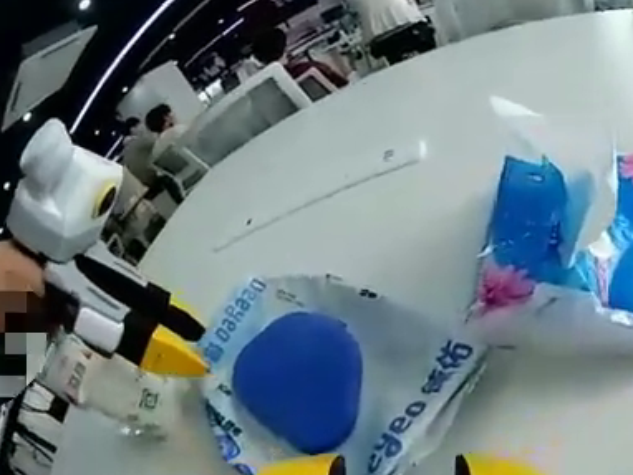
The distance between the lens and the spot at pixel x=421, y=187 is 29 centimeters.
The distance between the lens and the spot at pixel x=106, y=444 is 33 centimeters.
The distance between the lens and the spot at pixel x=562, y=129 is 24 centimeters.
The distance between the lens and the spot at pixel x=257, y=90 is 101 centimeters.
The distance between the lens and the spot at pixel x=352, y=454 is 14 centimeters.
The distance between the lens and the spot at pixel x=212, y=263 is 46 centimeters.
